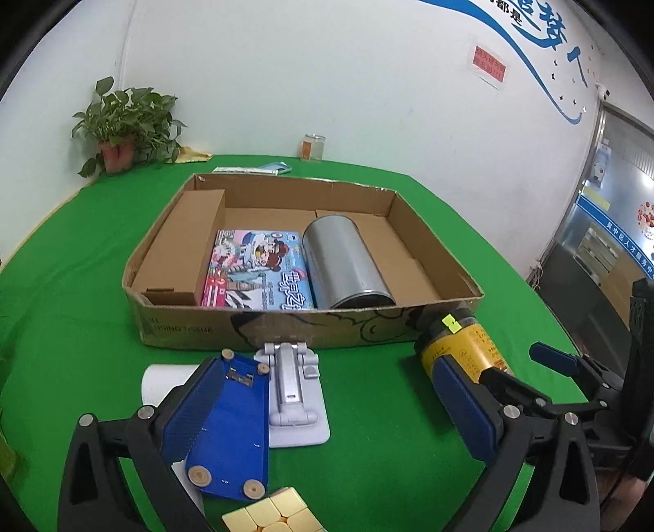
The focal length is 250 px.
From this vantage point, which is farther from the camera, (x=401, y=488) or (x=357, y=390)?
(x=357, y=390)

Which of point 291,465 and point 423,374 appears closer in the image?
point 291,465

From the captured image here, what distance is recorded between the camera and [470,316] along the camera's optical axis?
25.4 centimetres

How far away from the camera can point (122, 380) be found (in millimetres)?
188

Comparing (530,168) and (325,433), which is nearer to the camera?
(325,433)

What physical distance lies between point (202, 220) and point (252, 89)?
0.70m

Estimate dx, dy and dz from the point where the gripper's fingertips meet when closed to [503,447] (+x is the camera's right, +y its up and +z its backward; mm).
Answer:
(51, -13, 83)

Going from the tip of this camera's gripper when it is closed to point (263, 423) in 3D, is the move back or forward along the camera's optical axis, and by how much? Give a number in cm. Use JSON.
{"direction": "forward", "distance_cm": 5.3}

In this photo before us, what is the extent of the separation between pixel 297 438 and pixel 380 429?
85 millimetres

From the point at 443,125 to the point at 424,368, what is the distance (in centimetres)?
114.6

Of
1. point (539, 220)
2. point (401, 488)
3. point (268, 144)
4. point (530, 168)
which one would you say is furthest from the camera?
point (539, 220)

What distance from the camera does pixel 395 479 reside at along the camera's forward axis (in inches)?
6.96

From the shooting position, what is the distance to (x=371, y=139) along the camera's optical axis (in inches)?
36.19

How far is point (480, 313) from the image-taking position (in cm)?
39.2

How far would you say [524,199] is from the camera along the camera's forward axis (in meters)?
1.39

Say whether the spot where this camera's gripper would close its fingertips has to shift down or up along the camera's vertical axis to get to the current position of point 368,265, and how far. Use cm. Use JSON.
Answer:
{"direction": "up", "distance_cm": 5.4}

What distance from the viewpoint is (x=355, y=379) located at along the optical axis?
0.26 m

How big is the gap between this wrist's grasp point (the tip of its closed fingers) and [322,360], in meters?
0.15

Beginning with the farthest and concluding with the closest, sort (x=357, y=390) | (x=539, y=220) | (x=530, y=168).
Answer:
(x=539, y=220) > (x=530, y=168) > (x=357, y=390)

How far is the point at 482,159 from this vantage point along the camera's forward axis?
1.10 meters

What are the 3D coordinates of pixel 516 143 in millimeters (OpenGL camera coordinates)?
(1171, 868, -1056)

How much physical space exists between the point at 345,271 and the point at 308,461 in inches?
7.59

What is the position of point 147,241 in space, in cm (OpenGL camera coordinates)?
(-23.0, 5.2, -25.7)

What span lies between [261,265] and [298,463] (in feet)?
0.79

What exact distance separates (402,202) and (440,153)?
0.82m

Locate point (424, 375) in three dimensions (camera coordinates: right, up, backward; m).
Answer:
(0.116, -0.113, -0.276)

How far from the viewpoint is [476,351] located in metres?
0.22
